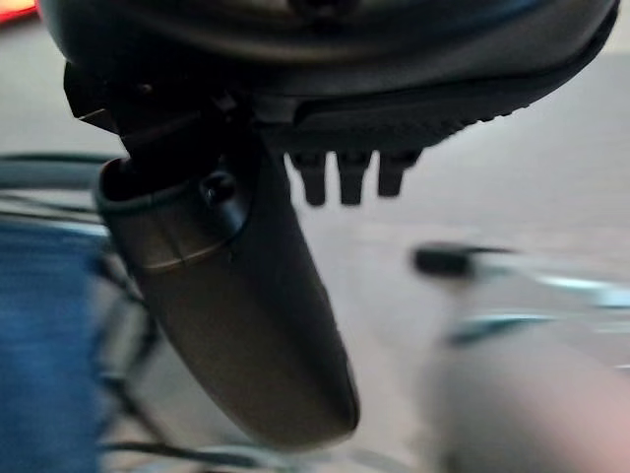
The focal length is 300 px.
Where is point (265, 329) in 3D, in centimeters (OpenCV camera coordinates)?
(-1.1, 1.8, 6.5)

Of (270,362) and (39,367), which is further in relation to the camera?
(39,367)

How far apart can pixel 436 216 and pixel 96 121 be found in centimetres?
59.6

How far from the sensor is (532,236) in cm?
55.7

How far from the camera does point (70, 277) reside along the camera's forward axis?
1.259 feet

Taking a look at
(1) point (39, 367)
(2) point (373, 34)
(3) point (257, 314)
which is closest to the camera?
(2) point (373, 34)

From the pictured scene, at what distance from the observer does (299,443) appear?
0.249ft

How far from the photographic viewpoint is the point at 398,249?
58.3cm

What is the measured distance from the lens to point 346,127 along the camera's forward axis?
66 millimetres

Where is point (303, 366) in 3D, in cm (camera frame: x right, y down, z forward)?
(-0.2, 2.8, 7.0)

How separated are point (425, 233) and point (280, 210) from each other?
1.826 ft

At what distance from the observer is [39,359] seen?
1.086ft

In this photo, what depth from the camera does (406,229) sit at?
581mm

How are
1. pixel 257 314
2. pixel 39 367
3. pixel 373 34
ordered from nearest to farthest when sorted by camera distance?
1. pixel 373 34
2. pixel 257 314
3. pixel 39 367

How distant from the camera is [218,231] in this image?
0.189 feet

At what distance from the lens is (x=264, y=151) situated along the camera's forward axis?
64 mm

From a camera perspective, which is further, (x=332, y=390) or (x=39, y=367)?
(x=39, y=367)

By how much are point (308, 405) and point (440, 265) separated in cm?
54.5

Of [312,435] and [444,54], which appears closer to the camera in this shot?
[444,54]

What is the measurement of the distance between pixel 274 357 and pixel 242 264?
0.076 feet

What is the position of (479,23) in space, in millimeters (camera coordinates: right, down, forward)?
(25, -34, 45)
